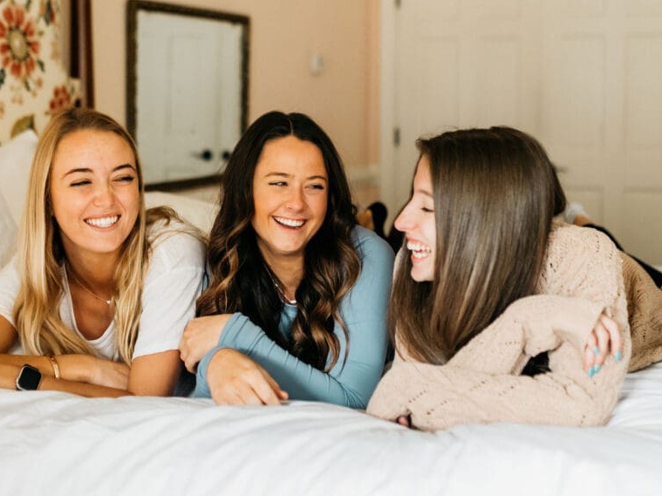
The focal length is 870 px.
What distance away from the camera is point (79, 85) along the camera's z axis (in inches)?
109

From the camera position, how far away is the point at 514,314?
142 centimetres

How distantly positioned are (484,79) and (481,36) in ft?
0.74

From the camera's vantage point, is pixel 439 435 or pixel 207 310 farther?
pixel 207 310

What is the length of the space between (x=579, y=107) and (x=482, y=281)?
11.0 ft

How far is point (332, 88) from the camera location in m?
4.61

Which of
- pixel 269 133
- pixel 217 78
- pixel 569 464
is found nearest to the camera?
pixel 569 464

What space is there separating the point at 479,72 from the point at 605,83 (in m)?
0.65

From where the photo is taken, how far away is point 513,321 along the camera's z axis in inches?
55.9

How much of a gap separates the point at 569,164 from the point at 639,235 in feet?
1.72

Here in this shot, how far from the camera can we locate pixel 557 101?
4593 mm

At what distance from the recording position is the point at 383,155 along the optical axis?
4818mm

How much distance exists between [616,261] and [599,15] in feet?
11.0

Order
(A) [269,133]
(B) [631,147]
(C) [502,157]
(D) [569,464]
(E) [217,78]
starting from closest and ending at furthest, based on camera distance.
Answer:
(D) [569,464] < (C) [502,157] < (A) [269,133] < (E) [217,78] < (B) [631,147]

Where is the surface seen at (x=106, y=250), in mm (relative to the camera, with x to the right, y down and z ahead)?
(-467, 5, 1811)

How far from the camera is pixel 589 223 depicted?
240 centimetres

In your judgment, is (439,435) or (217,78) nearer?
(439,435)

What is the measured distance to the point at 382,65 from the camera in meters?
4.75

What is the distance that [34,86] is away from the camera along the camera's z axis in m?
2.55

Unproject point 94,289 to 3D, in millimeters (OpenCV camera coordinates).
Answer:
(-531, 94, 1950)

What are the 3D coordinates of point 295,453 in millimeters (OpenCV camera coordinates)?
(-53, 305, 1296)

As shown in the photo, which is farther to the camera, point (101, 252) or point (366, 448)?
point (101, 252)

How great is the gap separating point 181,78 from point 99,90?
44 cm
